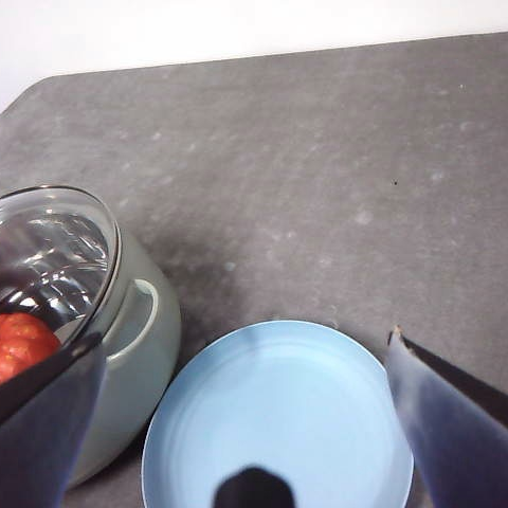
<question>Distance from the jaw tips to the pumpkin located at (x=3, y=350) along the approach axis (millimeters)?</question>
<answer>203 mm</answer>
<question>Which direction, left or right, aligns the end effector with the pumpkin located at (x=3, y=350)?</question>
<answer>Left</answer>
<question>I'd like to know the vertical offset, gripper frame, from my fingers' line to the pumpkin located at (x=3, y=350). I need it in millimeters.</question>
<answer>133 mm down</answer>
